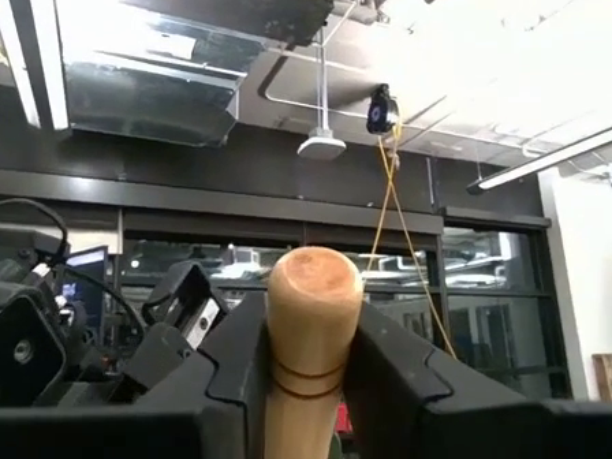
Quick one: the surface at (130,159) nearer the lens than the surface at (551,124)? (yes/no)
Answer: Yes
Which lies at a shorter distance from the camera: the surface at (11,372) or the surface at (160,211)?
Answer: Out of the surface at (11,372) and the surface at (160,211), closest to the camera is the surface at (11,372).
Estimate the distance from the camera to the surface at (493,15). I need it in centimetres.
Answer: The depth of the surface at (493,15) is 295 cm.
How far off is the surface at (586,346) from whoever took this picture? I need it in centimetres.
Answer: In this image, the depth of the surface at (586,346) is roughly 487 cm.
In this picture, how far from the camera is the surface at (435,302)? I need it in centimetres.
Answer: In camera coordinates, the surface at (435,302) has a depth of 464 cm.
